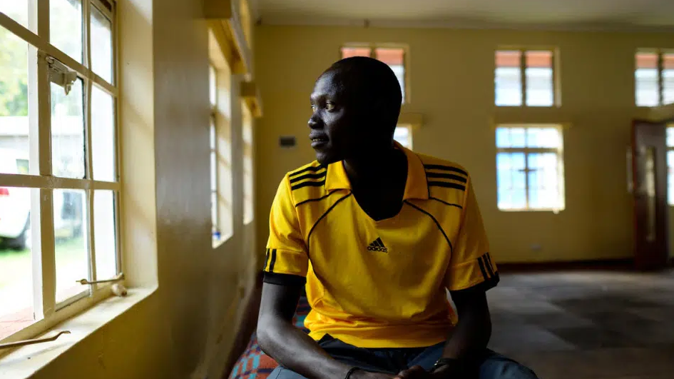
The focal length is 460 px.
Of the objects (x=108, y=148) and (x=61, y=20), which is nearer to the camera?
(x=61, y=20)

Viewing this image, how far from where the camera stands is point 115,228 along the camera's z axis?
1.47 metres

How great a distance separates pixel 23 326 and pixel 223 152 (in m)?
2.64

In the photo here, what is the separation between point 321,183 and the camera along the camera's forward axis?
131 cm

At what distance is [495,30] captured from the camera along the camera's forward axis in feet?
22.6

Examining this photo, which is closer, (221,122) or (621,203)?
(221,122)

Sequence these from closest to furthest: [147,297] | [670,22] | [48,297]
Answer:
[48,297] → [147,297] → [670,22]

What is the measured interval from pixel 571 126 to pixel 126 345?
7.24 m

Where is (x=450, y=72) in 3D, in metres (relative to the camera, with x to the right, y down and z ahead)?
(1.69, -1.74, 6.83)

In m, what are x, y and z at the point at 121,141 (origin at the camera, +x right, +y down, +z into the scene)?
(-0.71, -0.16, 1.51)

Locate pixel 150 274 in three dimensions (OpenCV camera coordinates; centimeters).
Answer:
(-62, 28, 151)

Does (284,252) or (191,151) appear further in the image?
(191,151)

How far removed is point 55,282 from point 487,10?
6530mm

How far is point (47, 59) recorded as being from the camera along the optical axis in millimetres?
1081

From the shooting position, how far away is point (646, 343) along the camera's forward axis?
3312mm

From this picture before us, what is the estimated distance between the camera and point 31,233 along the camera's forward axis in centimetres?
103

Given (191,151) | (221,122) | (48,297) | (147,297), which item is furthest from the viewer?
(221,122)

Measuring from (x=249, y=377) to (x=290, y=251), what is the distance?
79cm

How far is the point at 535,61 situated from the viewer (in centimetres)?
709

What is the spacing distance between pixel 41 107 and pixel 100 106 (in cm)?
37

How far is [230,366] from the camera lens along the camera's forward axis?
277 centimetres

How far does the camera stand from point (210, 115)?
108 inches

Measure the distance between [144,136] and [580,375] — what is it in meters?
2.72
